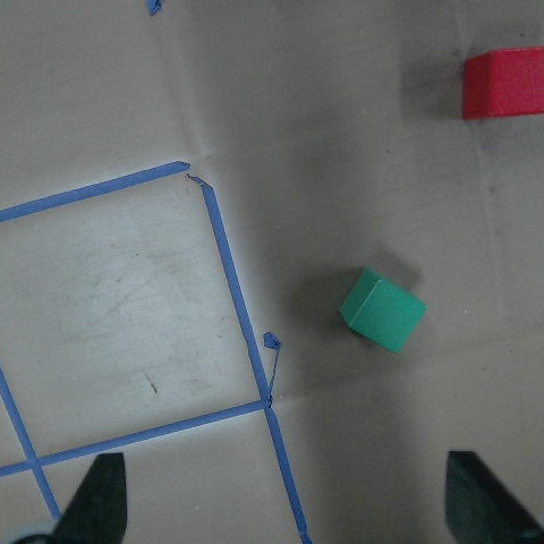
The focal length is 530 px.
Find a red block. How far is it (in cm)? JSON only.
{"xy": [507, 82], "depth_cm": 39.9}
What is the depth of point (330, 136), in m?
0.452
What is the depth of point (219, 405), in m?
0.508
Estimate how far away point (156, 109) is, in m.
0.443
